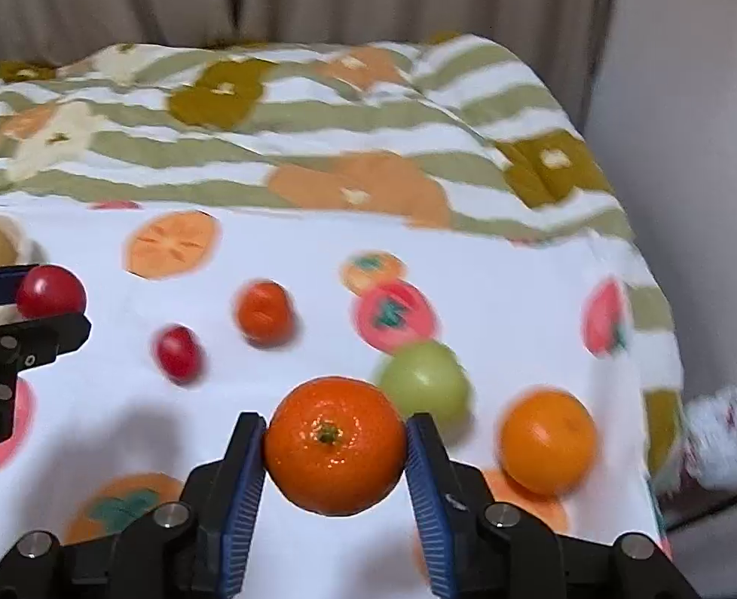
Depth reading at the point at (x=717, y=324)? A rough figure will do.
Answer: 65 cm
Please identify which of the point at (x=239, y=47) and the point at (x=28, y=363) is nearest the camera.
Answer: The point at (x=28, y=363)
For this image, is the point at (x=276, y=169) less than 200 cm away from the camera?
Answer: Yes
